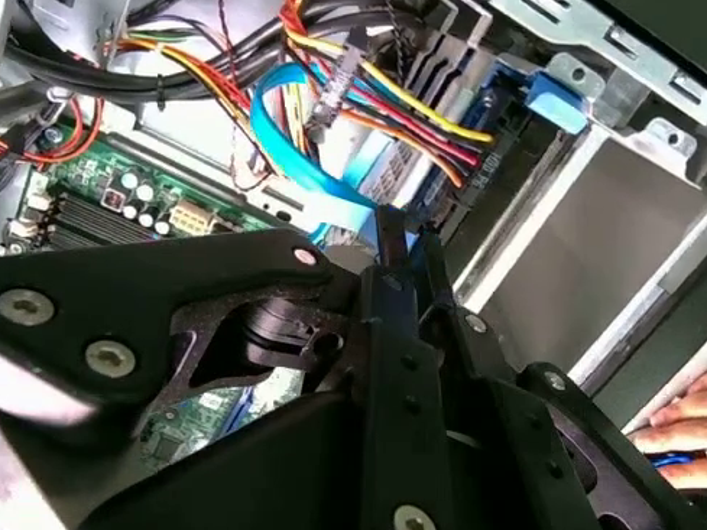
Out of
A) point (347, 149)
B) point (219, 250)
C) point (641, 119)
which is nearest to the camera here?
point (219, 250)

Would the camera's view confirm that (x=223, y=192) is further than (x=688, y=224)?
Yes

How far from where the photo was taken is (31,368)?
63mm

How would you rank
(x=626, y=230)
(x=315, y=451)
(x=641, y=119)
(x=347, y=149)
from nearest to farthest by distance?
(x=315, y=451) → (x=641, y=119) → (x=626, y=230) → (x=347, y=149)

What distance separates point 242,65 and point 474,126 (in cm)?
12.0

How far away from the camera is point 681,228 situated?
19.3 cm

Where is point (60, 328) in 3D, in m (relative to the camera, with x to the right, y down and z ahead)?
(-0.035, 0.008, 0.069)

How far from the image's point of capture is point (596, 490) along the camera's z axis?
104mm

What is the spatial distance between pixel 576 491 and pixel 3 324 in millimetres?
79

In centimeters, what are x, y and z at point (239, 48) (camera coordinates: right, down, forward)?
(-4.8, -9.1, 24.5)

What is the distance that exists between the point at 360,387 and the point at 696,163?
0.438 feet

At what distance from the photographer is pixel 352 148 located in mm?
311

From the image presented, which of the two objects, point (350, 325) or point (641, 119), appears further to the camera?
point (641, 119)

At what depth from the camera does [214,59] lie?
0.814 feet

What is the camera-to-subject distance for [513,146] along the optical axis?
16.7 cm

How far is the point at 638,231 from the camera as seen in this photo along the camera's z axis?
0.219 metres

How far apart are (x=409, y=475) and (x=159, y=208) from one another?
0.905 ft

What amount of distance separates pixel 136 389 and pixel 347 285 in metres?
0.060

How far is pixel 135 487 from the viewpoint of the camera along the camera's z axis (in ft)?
0.208

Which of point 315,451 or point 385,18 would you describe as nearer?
point 315,451

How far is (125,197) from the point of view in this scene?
30.7 centimetres

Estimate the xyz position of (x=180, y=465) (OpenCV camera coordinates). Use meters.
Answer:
(-0.021, 0.024, 0.068)

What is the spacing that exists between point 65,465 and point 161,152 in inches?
10.66
